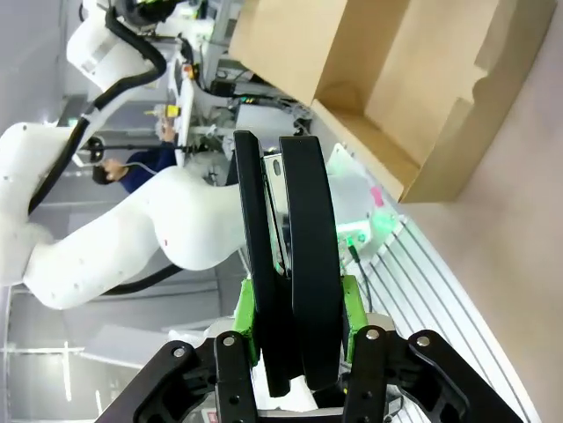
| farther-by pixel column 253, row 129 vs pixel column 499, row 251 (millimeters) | 1878 |
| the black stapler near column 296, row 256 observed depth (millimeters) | 127 |
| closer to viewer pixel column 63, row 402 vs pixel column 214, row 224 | pixel column 214, row 224 |
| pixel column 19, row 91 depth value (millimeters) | 2608 |
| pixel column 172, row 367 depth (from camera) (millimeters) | 94 |
